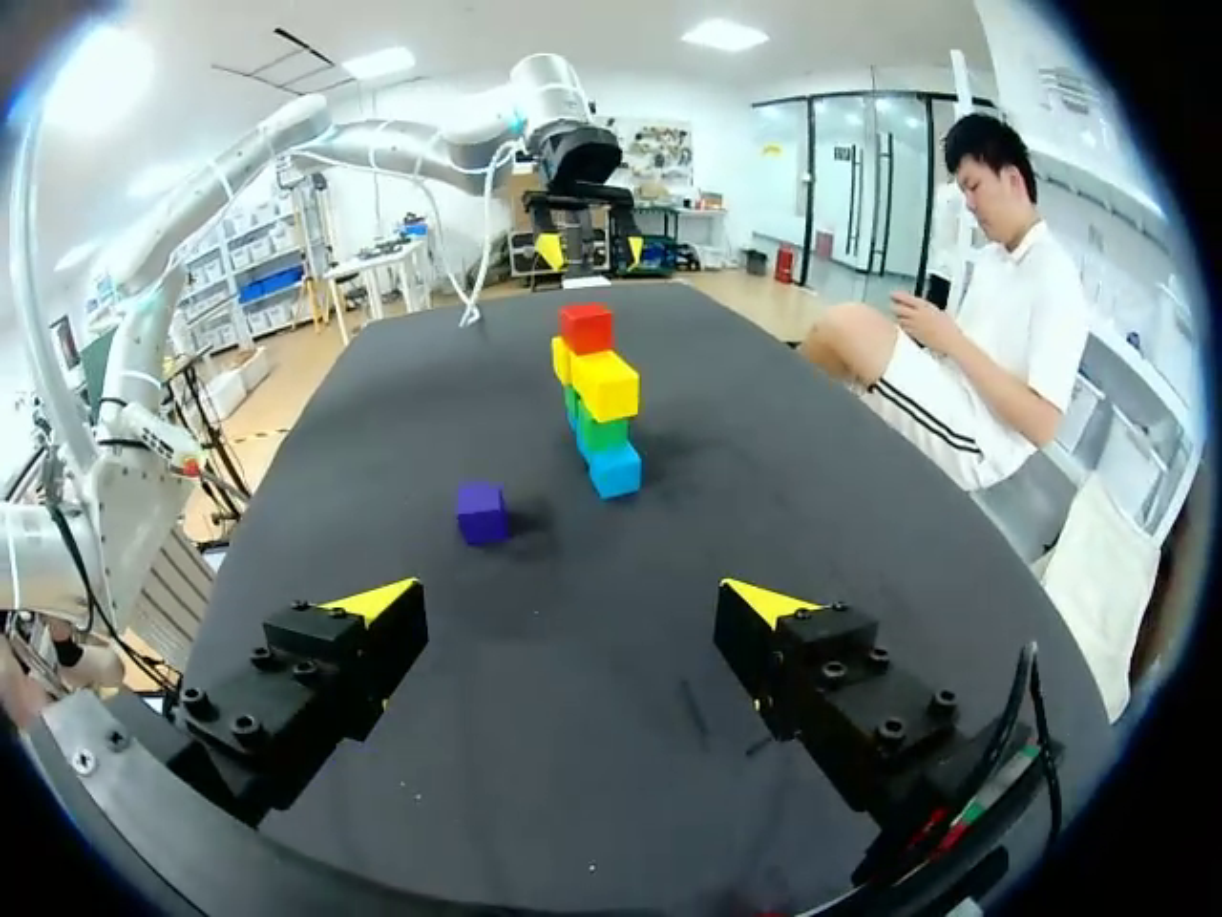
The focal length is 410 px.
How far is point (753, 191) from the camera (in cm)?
406.4
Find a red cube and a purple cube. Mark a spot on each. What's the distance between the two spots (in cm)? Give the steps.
Red cube: pixel (587, 323), depth ≈ 27.9 cm
Purple cube: pixel (482, 514), depth ≈ 24.8 cm
Difference across the image ≈ 14.6 cm
Depth difference = 27.9 - 24.8 = 3.1 cm
Total distance = √(difference across the image² + depth difference²) = √(14.6² + 3.1²) = 14.9 cm
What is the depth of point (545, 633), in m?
0.207
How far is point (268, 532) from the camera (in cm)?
26.5
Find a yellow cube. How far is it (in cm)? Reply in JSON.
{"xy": [604, 381], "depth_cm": 25.7}
